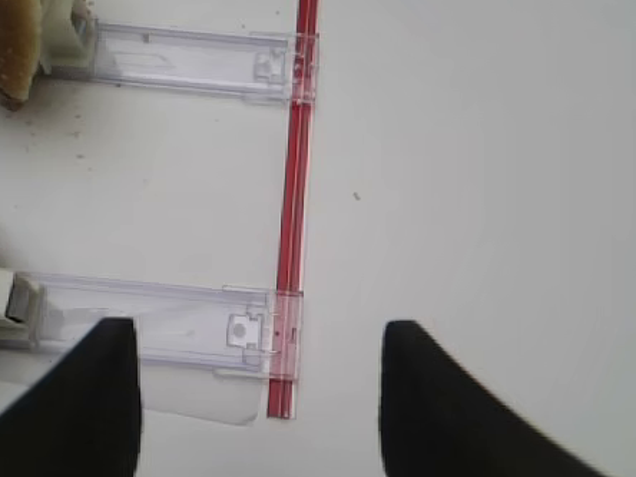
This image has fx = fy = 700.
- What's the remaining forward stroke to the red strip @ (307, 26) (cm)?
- 27.5 cm.
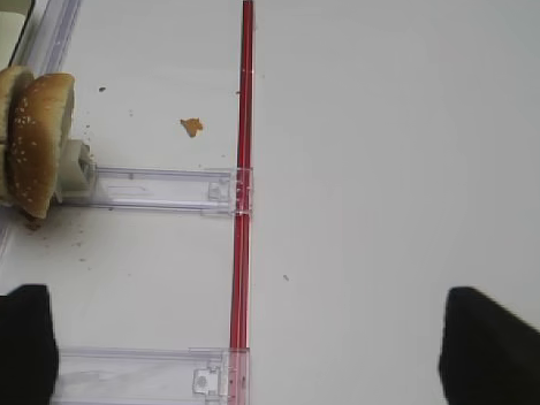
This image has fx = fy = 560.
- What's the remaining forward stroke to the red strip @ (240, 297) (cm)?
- 20.8 cm.
